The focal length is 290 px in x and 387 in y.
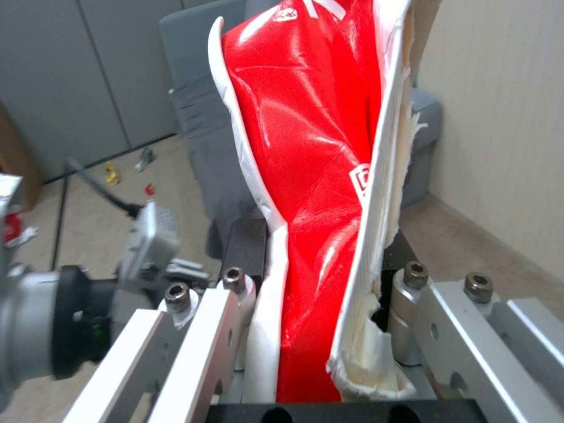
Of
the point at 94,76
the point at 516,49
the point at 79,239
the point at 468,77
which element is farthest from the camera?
the point at 94,76

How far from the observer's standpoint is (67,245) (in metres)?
1.300

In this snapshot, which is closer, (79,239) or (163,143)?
(79,239)

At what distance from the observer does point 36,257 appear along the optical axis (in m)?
1.269

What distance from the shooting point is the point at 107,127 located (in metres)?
1.811

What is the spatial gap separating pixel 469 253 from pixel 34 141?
2.232m

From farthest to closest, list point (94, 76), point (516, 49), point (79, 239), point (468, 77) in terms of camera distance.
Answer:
point (94, 76) → point (79, 239) → point (468, 77) → point (516, 49)

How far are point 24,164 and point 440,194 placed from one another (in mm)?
2130

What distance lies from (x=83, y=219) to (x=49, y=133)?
2.035 ft

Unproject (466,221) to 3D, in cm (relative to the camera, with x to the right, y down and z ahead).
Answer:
(61.9, 2.7, 96.0)

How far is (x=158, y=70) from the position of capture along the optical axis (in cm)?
179.9

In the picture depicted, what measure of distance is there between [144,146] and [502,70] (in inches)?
74.11

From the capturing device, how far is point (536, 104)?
699 millimetres

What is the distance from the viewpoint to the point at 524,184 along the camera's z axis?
780 mm

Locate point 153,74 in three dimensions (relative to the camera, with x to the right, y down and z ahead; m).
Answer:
(-0.812, -0.639, 1.797)

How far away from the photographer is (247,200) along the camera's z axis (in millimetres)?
727

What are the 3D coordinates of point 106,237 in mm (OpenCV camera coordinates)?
(-784, 89, 1270)

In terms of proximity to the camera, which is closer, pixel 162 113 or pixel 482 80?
pixel 482 80

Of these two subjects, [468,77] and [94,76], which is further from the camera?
[94,76]

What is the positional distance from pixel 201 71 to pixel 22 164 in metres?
1.087

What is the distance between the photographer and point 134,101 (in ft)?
5.942

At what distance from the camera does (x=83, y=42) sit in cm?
160.6

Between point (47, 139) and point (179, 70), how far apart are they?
85.2 centimetres
